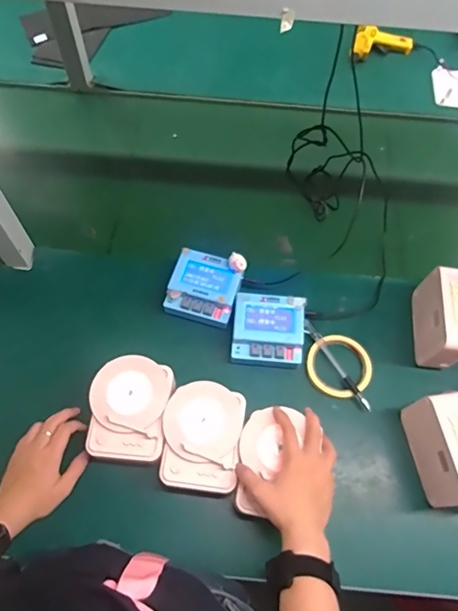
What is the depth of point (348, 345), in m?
0.643
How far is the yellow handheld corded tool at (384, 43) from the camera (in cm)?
98.4
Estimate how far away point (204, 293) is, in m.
0.659
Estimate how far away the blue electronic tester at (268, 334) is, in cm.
65.7
